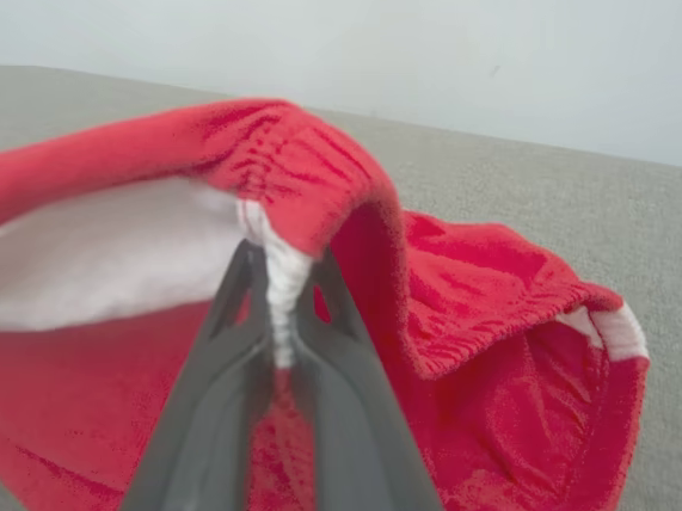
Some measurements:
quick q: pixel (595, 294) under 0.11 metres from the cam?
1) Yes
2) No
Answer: 2)
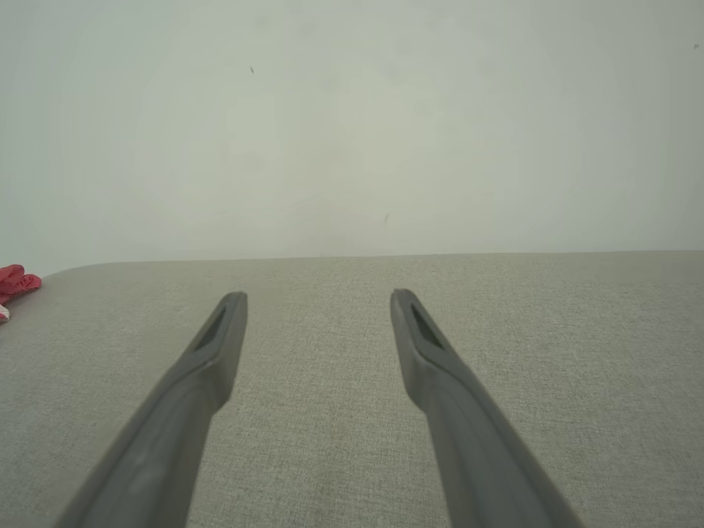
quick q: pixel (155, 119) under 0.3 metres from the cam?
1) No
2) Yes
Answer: 1)
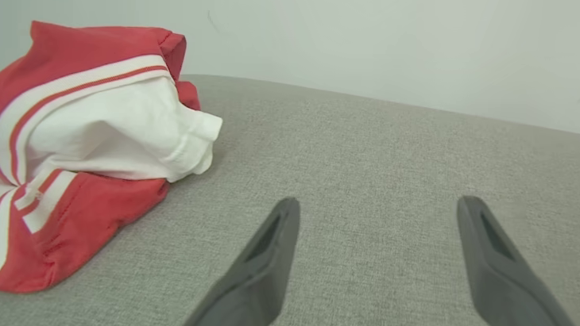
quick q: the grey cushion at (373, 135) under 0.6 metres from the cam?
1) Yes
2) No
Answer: 1)
